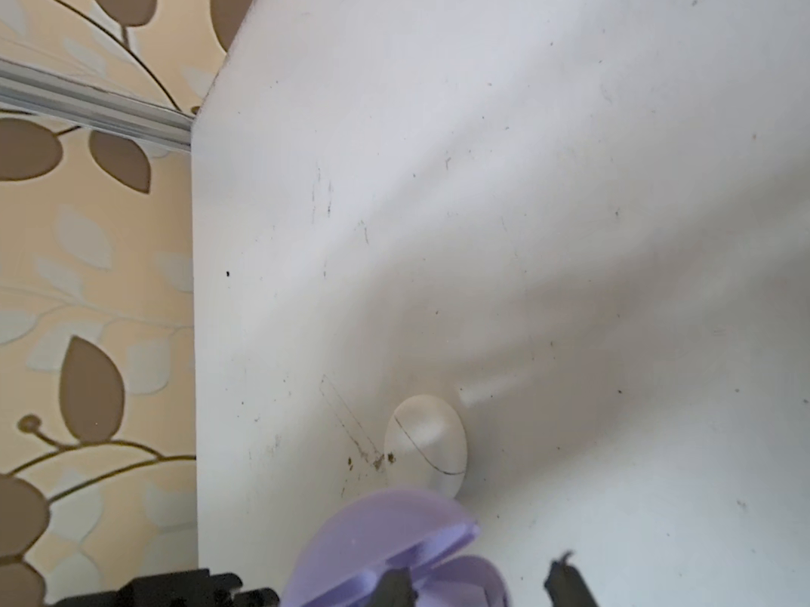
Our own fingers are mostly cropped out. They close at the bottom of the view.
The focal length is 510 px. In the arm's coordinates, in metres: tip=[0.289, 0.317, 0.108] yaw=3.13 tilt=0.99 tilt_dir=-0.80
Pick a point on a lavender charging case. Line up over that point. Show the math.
Lavender charging case: at (402, 528)
Going straight down, the gripper lands at: (699, 512)
Error right in the picture ≈ -0.023 m
Error up in the picture ≈ 0.008 m, ignoring height (the point only appears below the landing spot because of the viewpoint)
Picture right, in the arm's axes = (cos(yaw), sin(yaw)) = (cos(3.13), sin(3.13)) = (-1.000, 0.012)
Picture up, in the arm's axes = (-sin(yaw), cos(yaw)) = (-0.012, -1.000)
Move = error right * picture right + error up * picture up = -0.023 * (-1.000, 0.012) + 0.008 * (-0.012, -1.000) = (0.023, -0.008) m
Target = tip + move = (0.289, 0.317) + (0.023, -0.008) = (0.312, 0.309) m
Length of the move = sqrt(0.023^2 + (-0.008)^2) = 0.024 m
Already lined up (within 0.02 m)? 0.024 >= 0.02, so no
